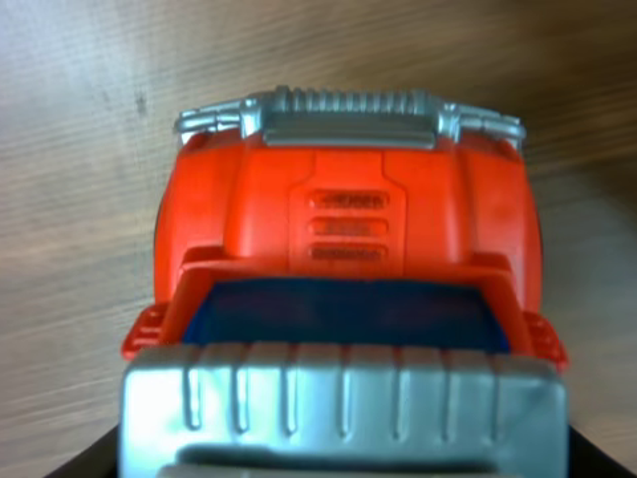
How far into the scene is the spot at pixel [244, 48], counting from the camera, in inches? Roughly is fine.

About 5 inches.

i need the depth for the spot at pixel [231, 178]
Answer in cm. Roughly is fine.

Roughly 6 centimeters from the viewpoint.

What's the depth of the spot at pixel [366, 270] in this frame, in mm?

Depth: 63 millimeters.

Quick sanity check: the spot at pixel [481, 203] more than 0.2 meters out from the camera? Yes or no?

No.

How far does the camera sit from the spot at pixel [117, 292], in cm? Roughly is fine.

17 centimeters from the camera.

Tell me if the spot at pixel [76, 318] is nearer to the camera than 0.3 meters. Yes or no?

Yes.

